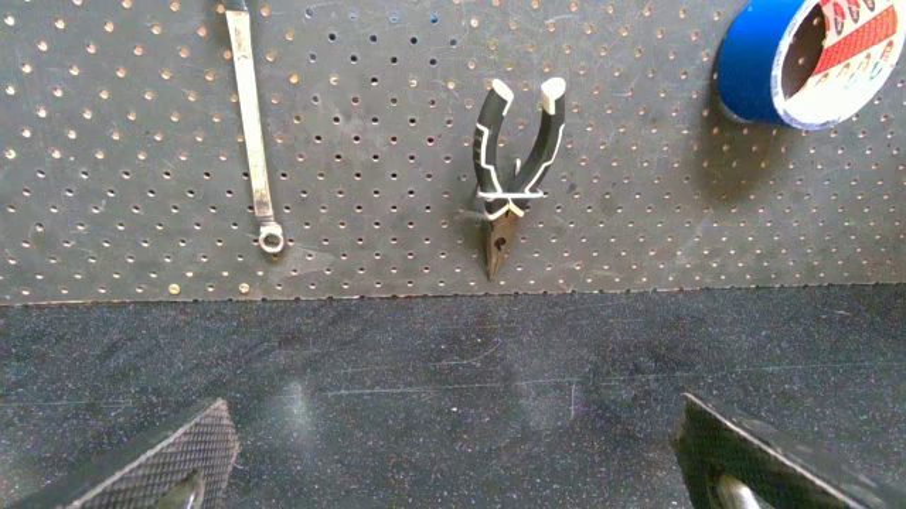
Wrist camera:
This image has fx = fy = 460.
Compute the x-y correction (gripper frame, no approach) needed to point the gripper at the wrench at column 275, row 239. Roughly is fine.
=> Move 14cm left and 7cm down.
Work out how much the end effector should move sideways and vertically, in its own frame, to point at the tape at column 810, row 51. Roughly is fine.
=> Move the gripper 24cm right and 6cm up.
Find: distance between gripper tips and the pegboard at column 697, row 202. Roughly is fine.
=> approx 36cm
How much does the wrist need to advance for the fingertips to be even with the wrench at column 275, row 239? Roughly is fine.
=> The wrench at column 275, row 239 is 23cm ahead.
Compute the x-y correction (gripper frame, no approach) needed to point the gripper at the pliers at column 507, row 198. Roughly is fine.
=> It's 3cm right and 3cm down.
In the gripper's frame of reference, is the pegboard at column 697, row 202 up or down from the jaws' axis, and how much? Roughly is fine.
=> It's 5cm down in the gripper's frame.
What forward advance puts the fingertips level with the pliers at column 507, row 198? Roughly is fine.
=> 23cm from the fingertips.
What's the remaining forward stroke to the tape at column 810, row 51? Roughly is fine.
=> Still 30cm.
